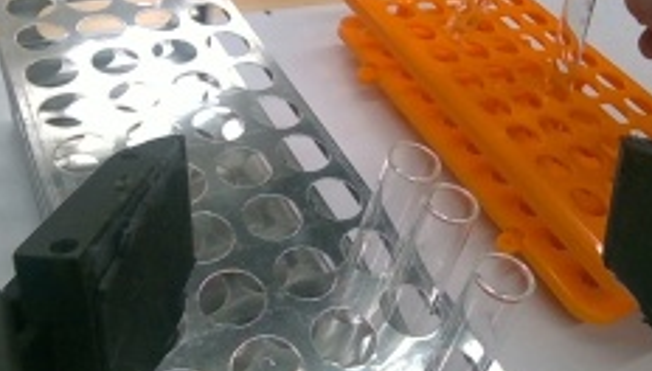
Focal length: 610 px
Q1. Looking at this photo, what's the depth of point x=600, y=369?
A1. 26.4cm

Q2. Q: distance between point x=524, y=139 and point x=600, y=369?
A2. 11.0cm

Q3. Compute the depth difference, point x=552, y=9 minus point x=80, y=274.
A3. 43.3cm

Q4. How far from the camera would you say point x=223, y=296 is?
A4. 17.2cm

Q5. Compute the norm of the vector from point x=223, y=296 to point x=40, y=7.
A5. 16.0cm

